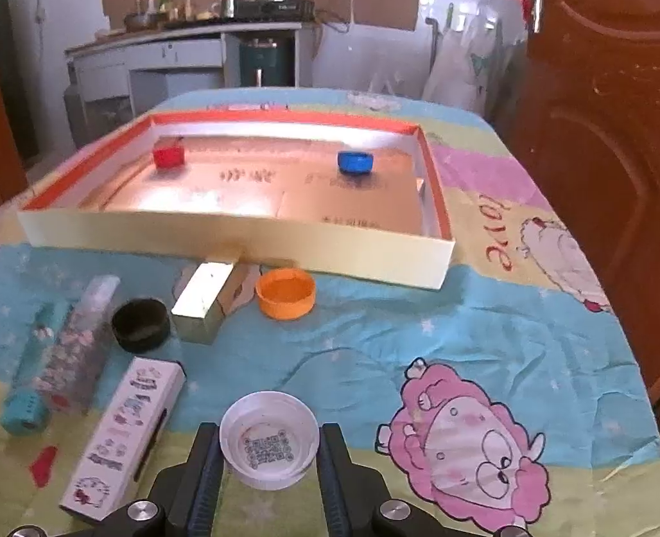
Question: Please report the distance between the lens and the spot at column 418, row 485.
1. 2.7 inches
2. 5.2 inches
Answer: 2

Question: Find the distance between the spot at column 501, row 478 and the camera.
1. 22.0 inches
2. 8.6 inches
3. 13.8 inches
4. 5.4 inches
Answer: 4

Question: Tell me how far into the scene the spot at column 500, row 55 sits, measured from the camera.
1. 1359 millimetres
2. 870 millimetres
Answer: 1

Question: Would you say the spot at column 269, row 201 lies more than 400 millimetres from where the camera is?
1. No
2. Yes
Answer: 1

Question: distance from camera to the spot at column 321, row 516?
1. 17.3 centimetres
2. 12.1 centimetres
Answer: 2

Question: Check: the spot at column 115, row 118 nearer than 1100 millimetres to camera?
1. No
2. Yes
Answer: 1

